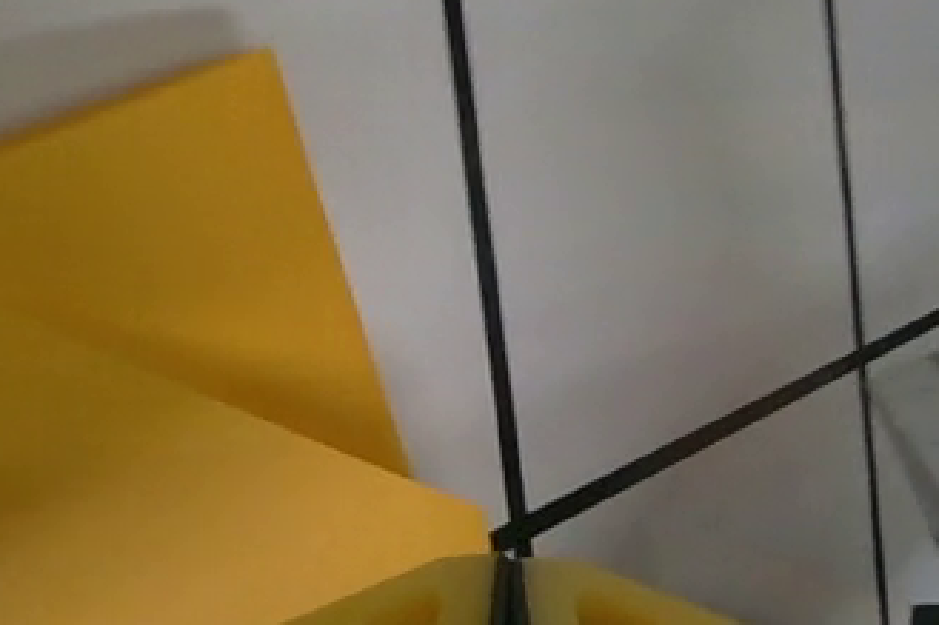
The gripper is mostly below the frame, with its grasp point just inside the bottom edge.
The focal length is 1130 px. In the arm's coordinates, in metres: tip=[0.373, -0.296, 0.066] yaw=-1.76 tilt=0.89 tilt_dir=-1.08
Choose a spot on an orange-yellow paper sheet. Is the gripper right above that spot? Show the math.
Orange-yellow paper sheet: pixel (21, 512)
Going straight down, the gripper lands at: (223, 515)
Error right in the picture ≈ -0.021 m
Error up in the picture ≈ 0.003 m
Picture right, in the arm's axes = (cos(yaw), sin(yaw)) = (cos(-1.76), sin(-1.76)) = (-0.188, -0.982)
Picture up, in the arm's axes = (-sin(yaw), cos(yaw)) = (0.982, -0.188)
Move = error right × picture right + error up × picture up = -0.021 × (-0.188, -0.982) + 0.003 × (0.982, -0.188) = (0.007, 0.020) m
Goal = tip + move = (0.373, -0.296) + (0.007, 0.020) = (0.380, -0.276) m
Length of the move = √(0.007² + 0.020²) = 0.021 m
Lined up (within 0.02 m)? 0.021 ≥ 0.02, so no
